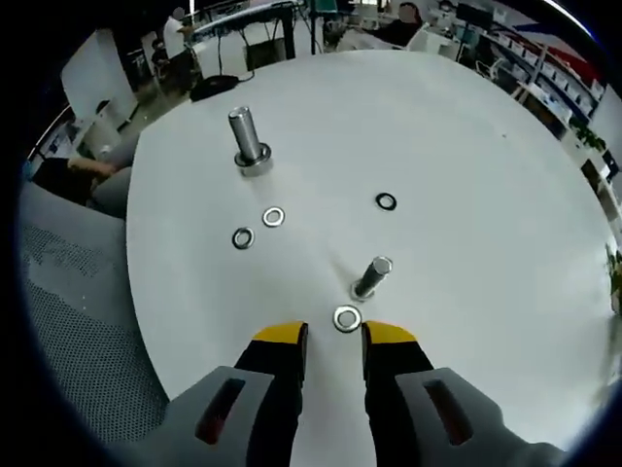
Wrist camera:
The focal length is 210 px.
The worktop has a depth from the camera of 153 millimeters.
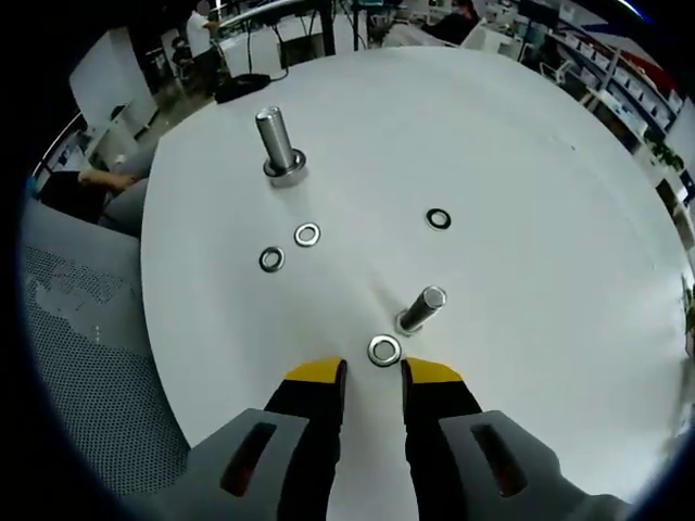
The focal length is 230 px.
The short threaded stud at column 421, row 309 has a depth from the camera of 84 millimeters.
